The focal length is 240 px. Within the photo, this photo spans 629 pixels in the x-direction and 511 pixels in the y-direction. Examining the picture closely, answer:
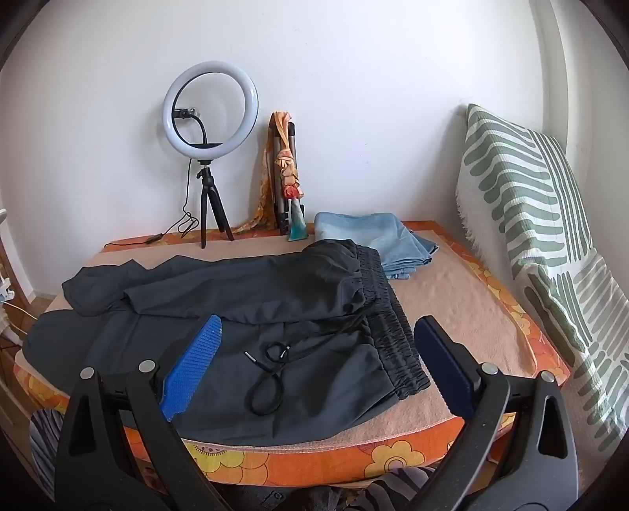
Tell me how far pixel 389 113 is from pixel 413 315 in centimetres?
59.8

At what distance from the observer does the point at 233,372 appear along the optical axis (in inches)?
11.13

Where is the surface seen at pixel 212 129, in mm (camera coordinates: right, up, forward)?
(-308, 364, 611)

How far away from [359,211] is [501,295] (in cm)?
50.9

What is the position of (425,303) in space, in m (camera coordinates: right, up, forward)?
(0.203, -0.095, 0.419)

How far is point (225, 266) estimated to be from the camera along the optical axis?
434mm

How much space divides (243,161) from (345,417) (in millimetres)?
684

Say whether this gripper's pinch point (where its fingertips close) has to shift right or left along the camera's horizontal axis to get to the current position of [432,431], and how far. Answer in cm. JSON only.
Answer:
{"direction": "right", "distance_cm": 15.5}

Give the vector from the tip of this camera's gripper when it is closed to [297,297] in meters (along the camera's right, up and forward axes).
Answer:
(-0.030, -0.033, 0.245)

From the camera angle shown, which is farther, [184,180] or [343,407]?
[184,180]

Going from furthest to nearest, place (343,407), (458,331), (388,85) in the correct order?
(388,85)
(458,331)
(343,407)

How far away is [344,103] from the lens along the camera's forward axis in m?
0.62

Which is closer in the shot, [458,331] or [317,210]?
[458,331]

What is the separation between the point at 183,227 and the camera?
2.410 feet

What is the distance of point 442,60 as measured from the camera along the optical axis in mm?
553

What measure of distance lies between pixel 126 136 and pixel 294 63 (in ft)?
1.91

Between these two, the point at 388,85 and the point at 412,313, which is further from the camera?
the point at 388,85

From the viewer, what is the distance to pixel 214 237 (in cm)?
67.0

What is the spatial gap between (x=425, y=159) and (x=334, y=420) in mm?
786

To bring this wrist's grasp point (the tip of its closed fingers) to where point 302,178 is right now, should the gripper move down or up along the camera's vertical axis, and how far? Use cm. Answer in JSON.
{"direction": "up", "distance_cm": 25.8}

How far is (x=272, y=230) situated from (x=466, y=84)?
2.816ft

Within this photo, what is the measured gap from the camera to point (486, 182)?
59.6 centimetres

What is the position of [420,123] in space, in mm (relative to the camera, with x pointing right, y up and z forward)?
(340, 419, 667)

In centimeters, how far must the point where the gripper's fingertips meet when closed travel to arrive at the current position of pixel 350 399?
20.8

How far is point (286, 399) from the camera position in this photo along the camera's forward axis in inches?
10.43

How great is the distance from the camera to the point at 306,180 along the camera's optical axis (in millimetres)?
717

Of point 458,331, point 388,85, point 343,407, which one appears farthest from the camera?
point 388,85
